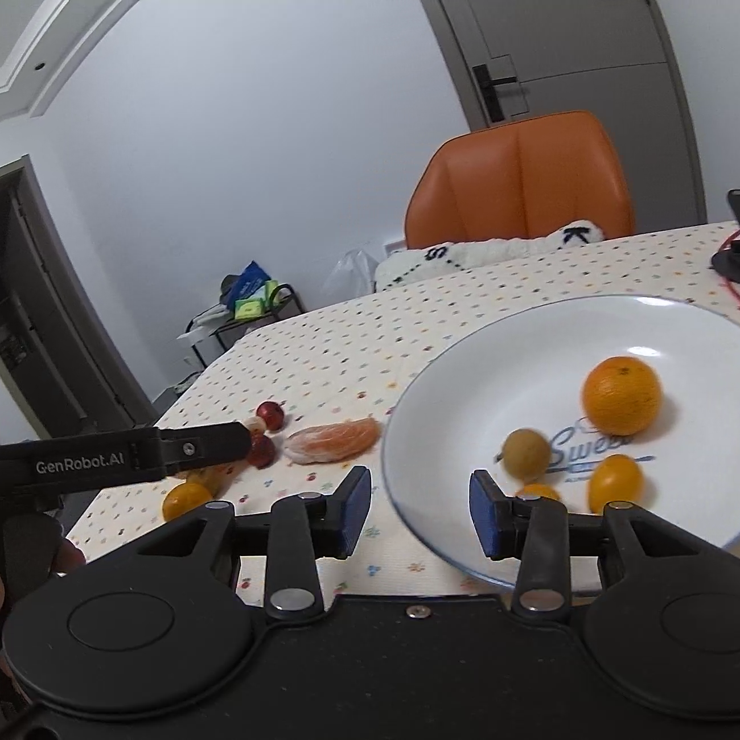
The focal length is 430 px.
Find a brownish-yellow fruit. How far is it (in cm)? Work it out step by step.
Position in the image: (524, 453)
Endpoints: (514, 477), (537, 432)
Size in pixels = √((537 - 514)² + (477 - 432)²) = 51 px
Actual size ≈ 2.4 cm
Depth = focal length · actual size / size in pixels = 430 · 2.4 / 51 = 20.2 cm
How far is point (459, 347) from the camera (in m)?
0.269
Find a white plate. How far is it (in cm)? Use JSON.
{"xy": [714, 456], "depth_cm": 16.2}
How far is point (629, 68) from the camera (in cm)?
112.3
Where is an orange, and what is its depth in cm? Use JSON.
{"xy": [622, 391], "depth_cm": 18.5}
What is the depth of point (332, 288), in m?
1.624
